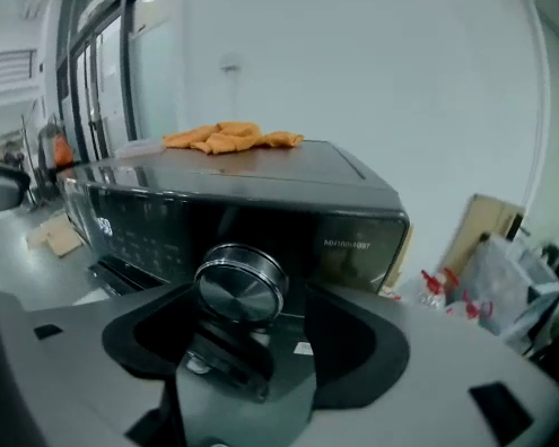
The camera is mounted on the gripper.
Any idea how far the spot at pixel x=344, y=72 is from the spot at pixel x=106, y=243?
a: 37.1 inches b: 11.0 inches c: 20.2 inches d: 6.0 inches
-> a
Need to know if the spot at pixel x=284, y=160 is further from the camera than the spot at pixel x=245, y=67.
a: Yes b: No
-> b
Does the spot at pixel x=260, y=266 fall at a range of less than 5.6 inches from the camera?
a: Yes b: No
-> a
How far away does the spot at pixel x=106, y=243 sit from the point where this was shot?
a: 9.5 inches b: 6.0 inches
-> b
